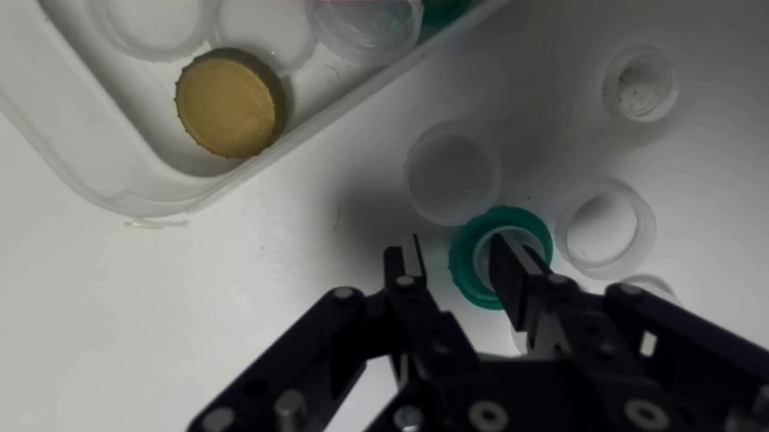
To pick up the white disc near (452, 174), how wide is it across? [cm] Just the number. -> 4.1
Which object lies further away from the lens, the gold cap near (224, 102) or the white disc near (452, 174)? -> white disc
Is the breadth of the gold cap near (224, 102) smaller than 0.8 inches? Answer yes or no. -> no
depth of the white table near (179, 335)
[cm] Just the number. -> 18.3
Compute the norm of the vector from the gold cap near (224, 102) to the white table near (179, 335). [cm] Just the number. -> 10.6
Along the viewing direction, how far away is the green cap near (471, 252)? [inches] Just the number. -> 6.9
